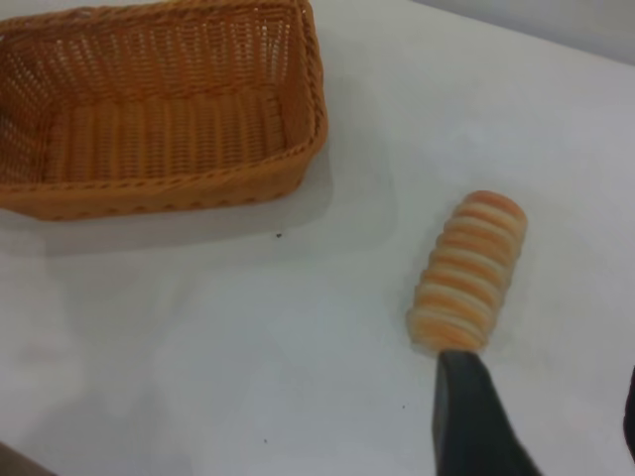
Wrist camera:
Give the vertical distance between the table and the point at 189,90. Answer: Around 1.5 cm
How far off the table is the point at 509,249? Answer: Around 3.1 cm
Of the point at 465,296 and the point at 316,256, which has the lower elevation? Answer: The point at 316,256
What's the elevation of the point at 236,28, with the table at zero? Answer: Around 7.7 cm
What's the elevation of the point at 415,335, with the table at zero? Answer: Around 1.7 cm
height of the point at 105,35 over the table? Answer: Around 8.3 cm
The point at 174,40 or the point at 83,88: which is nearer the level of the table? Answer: The point at 83,88
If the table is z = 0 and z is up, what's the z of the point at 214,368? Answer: Around 0.0 cm
